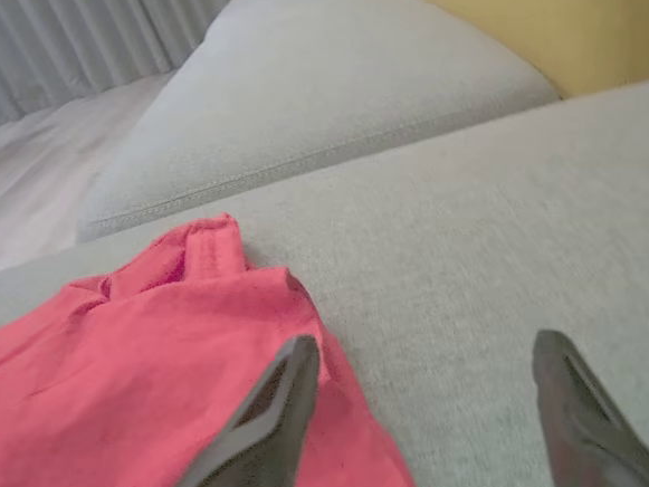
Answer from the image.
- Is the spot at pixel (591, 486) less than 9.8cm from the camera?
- yes
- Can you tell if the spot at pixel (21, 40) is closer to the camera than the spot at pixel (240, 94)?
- no
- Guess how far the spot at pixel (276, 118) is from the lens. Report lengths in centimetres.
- 63.2cm
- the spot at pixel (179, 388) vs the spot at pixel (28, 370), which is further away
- the spot at pixel (28, 370)
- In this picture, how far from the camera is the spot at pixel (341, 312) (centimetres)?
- 23.6cm
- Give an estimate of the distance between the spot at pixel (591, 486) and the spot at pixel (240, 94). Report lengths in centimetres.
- 71.0cm
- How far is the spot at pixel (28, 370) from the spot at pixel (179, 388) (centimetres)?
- 6.9cm
